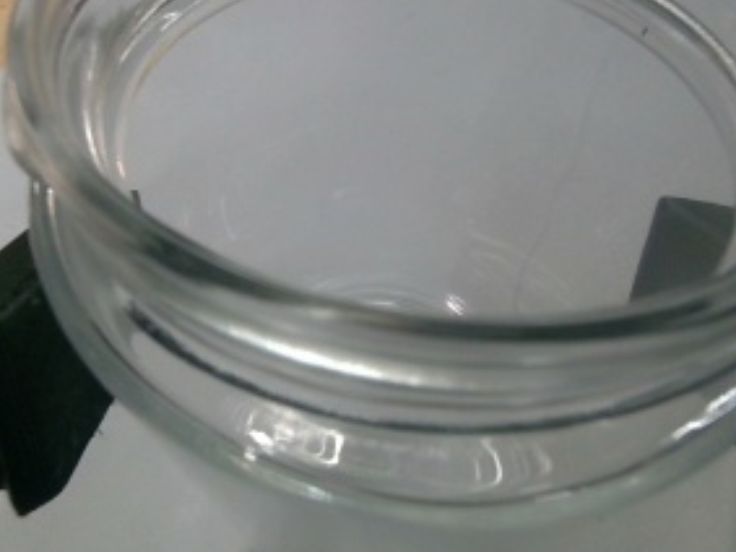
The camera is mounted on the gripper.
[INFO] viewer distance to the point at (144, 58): 13.5 centimeters
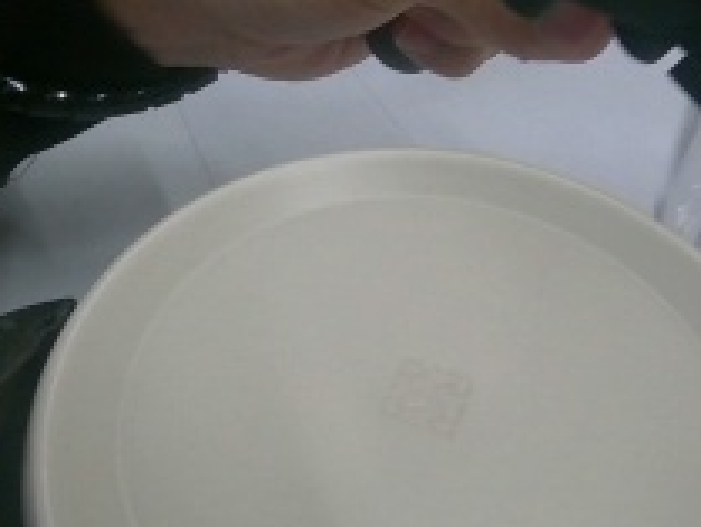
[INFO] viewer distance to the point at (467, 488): 6.6 centimeters
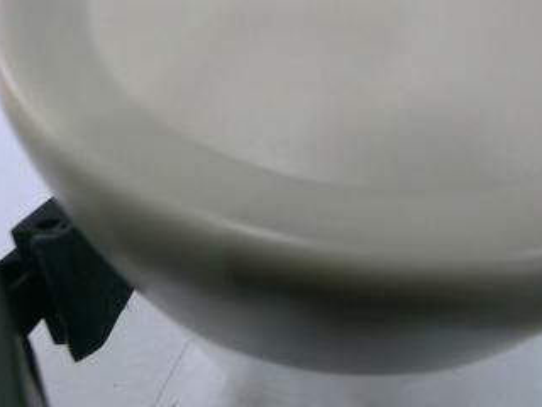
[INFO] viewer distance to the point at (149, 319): 19.2 centimeters
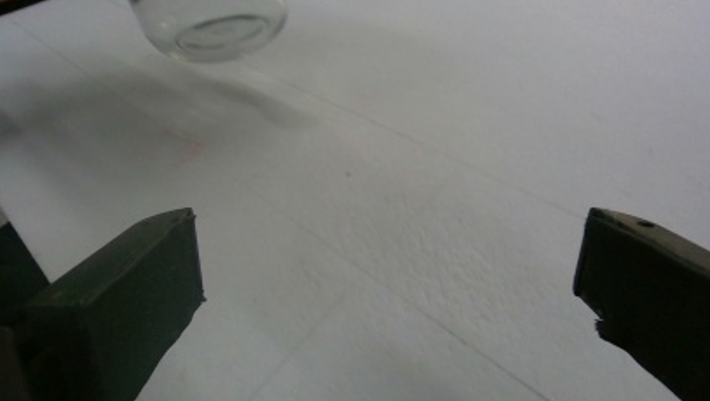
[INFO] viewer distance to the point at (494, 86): 27.7 centimeters
